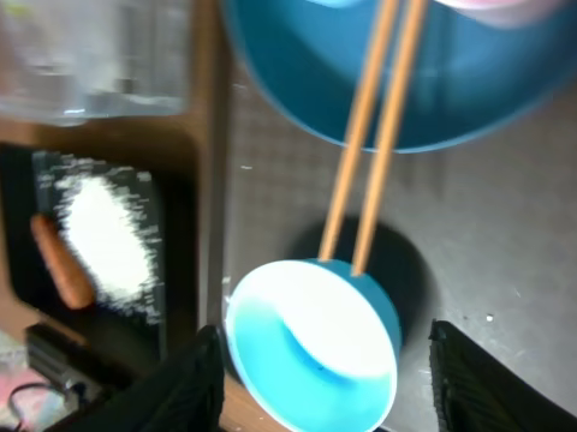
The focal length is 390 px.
please estimate depth for point <257, 395>
(Unit: millimetres) Digits only. 272
Measure how far point <185, 37> and point <372, 300> are from each other. (Unit: millimetres) Digits only. 240
Say whether point <117, 108> sits closer to the lens than point <372, 300> does. Reply YES or NO. NO
Which is the more distant of point <123, 375> and point <146, 27>? point <123, 375>
Depth ordering question: point <491, 270> in front of point <185, 37> relative to the camera? Reply YES or NO. YES
